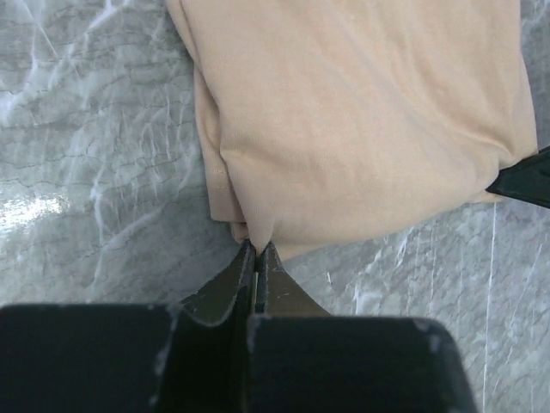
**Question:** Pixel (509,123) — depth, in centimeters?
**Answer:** 22.1

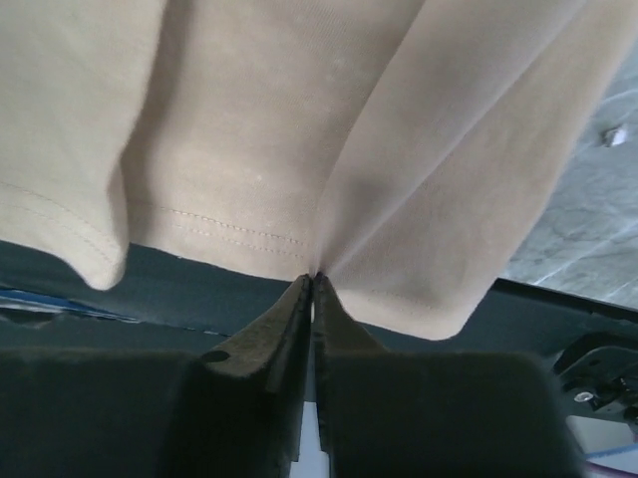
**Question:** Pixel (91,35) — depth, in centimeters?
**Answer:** 10.2

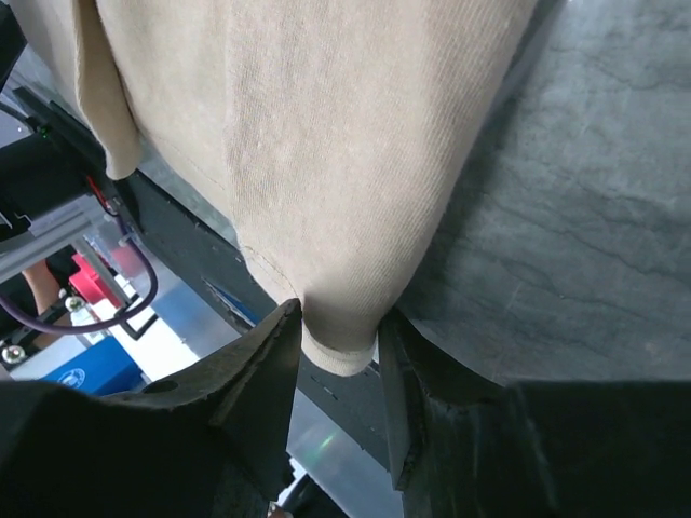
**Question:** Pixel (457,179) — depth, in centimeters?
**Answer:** 9.0

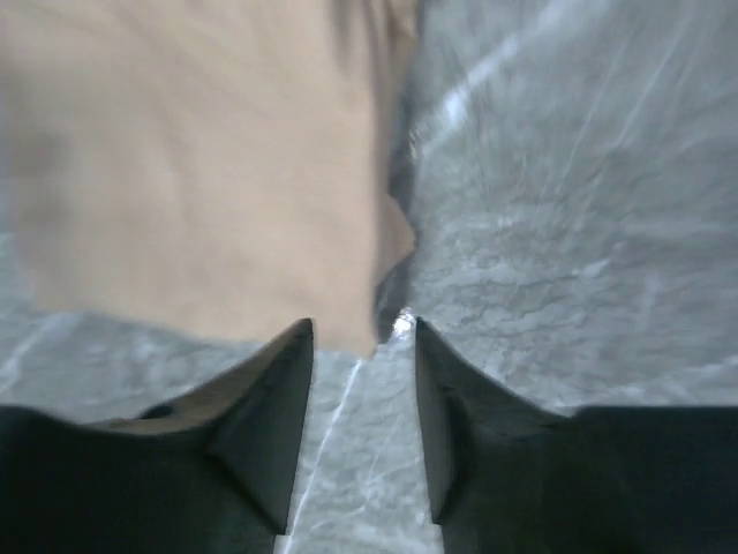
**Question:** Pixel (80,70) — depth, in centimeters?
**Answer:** 24.7

